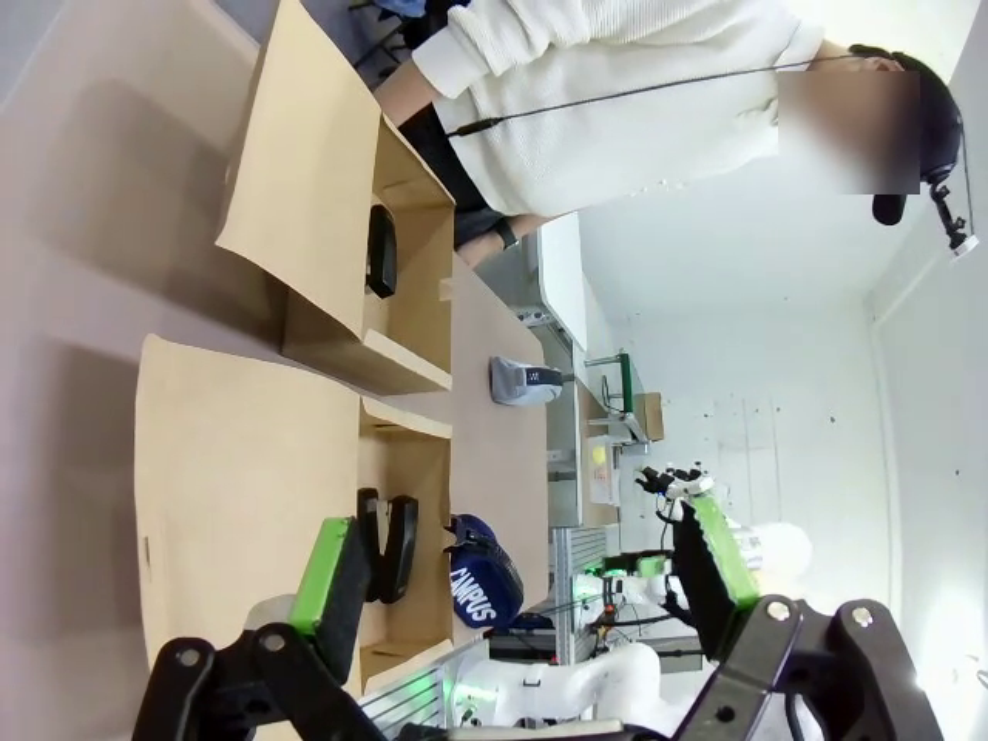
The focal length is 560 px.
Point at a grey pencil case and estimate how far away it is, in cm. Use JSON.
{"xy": [527, 382], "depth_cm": 99.6}
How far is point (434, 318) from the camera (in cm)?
64.7
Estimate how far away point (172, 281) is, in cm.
35.7
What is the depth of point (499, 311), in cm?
104.9
